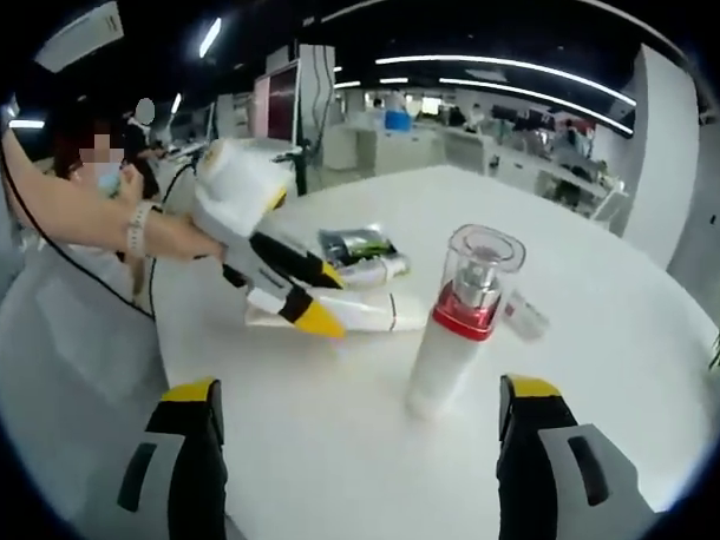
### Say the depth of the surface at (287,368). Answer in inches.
9.2

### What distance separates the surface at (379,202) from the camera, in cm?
61.0

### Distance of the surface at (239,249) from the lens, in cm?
19.3

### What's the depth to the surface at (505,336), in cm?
26.3

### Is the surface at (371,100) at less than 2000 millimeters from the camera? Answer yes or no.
No

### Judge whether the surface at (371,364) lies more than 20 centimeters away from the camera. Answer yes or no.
Yes

